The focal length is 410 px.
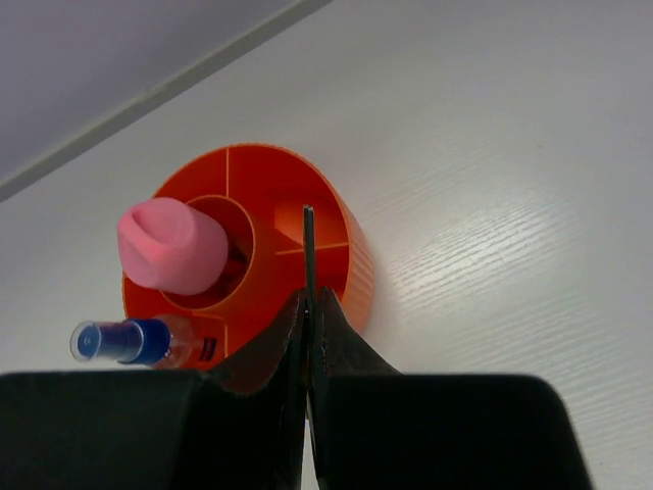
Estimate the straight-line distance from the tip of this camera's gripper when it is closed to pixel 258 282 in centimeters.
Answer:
6.3

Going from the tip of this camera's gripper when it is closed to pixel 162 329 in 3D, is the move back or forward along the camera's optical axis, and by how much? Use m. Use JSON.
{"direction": "forward", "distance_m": 0.045}

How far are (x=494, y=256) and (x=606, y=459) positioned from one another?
0.13 m

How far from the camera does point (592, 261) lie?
25.8 cm

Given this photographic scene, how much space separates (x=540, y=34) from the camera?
306mm

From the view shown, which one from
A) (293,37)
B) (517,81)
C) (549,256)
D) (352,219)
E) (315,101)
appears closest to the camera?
(352,219)

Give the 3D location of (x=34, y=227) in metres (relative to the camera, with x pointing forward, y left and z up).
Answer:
(0.415, 0.307, 0.022)

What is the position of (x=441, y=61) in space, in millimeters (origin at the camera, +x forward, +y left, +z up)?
(325, -92, 151)

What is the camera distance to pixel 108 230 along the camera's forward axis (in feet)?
1.26

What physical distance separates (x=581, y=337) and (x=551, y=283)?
1.46 inches

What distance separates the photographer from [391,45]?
34.3 centimetres

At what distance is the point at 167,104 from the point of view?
15.89 inches

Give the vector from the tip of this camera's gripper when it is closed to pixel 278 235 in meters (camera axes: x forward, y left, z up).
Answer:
(0.072, 0.022, 0.026)

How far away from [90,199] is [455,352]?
0.37 meters

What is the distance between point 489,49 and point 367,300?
0.735ft

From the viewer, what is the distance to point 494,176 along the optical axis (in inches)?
11.40

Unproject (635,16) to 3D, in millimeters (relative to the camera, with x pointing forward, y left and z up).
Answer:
(288, -221, 167)

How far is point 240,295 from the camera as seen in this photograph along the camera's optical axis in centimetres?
19.9

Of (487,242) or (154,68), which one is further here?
(154,68)

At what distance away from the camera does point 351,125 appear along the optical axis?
33.5 cm

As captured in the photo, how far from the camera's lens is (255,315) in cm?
22.3

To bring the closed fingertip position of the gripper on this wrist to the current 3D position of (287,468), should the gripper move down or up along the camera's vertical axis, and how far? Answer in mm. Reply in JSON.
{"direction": "down", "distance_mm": 18}

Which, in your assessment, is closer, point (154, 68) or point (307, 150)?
point (307, 150)

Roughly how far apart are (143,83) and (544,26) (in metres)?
0.38

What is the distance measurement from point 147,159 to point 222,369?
36.6 cm

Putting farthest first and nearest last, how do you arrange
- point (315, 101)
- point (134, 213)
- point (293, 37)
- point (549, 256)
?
point (293, 37)
point (315, 101)
point (549, 256)
point (134, 213)
